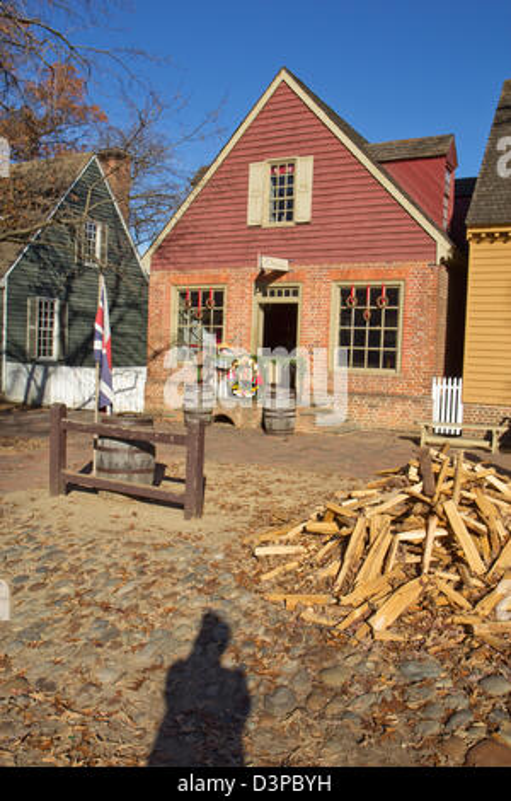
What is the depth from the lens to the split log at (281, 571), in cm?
546.1
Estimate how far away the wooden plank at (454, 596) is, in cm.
467.8
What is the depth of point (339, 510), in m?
6.16
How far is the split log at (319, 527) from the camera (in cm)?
602.1
